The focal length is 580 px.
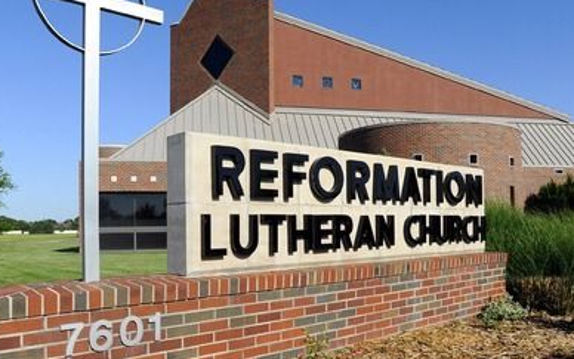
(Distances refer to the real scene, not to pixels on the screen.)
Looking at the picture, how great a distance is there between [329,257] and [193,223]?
1757 mm

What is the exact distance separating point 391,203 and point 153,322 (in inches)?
137

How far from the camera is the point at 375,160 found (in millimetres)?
6840

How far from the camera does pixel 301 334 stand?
5.42 metres

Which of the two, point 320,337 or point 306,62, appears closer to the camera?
point 320,337

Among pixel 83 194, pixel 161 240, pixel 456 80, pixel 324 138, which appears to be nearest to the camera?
pixel 83 194

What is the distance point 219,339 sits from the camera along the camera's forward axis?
4841 millimetres

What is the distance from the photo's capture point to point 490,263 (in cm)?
778

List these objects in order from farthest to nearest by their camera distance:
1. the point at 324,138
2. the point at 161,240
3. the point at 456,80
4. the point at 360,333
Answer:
the point at 456,80
the point at 324,138
the point at 161,240
the point at 360,333

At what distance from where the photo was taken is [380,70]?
133 ft

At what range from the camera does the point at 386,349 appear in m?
5.71

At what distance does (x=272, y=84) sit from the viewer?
3588 centimetres

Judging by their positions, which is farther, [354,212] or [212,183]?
[354,212]

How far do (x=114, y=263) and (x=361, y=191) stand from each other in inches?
578

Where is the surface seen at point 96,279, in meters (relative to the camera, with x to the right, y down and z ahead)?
(-1.55, 0.83, 4.89)

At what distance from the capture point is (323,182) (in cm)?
623

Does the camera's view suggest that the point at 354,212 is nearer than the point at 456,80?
Yes

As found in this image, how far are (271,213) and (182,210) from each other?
98 centimetres

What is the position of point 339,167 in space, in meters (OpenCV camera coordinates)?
(0.59, -0.13, 6.40)

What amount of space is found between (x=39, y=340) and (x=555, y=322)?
567cm

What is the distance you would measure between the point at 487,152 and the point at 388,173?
22205 mm

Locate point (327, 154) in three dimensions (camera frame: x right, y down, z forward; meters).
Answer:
(0.45, -0.27, 6.26)

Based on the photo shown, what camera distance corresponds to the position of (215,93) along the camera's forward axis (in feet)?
105
